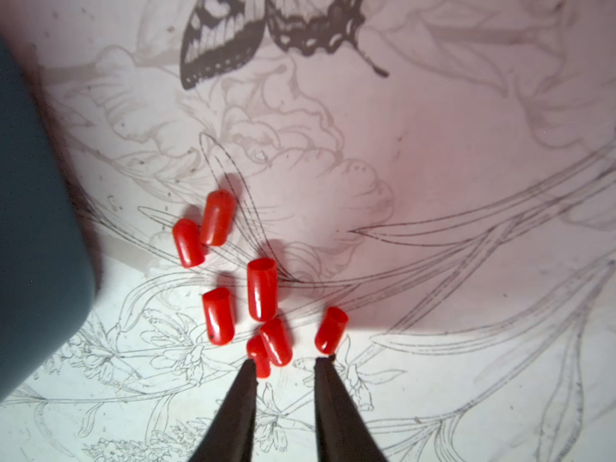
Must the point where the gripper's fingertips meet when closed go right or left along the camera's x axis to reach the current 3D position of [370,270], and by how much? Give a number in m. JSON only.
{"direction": "right", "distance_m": 0.031}

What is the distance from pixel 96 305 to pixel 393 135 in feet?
0.50

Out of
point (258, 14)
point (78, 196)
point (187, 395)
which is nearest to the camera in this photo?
point (258, 14)

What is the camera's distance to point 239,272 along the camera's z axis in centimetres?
10.7

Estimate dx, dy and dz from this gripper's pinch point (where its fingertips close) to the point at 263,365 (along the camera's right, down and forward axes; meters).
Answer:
(-0.012, 0.005, 0.017)

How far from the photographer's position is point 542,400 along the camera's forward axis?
0.11 meters

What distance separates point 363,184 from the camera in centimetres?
9.0

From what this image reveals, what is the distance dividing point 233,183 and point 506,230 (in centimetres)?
9.3

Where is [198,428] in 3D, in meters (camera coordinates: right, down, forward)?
(-0.063, 0.104, 0.144)

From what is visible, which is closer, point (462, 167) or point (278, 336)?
point (462, 167)

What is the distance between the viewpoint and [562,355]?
103 mm

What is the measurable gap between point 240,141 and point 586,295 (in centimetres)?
12.5

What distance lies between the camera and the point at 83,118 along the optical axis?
9.2 centimetres

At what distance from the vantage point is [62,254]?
0.09m

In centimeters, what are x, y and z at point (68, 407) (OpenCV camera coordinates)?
(-15.3, 10.5, 15.4)

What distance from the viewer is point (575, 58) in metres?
0.07

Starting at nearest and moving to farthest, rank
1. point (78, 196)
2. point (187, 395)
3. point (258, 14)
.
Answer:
point (258, 14) → point (78, 196) → point (187, 395)

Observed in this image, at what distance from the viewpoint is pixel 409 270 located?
9.8 cm

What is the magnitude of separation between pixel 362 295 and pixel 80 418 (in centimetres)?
19.7

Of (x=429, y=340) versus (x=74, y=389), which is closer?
(x=429, y=340)

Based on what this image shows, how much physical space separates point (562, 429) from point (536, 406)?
1.5cm

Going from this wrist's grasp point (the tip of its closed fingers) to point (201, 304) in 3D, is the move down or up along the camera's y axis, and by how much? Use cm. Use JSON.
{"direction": "up", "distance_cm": 1.8}

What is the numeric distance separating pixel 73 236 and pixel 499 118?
15.7cm

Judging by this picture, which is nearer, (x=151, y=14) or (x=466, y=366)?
(x=151, y=14)

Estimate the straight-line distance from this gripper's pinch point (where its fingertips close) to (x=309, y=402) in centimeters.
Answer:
4.2

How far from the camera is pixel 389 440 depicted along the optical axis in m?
0.13

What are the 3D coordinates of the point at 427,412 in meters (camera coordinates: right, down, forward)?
(0.051, 0.074, 0.119)
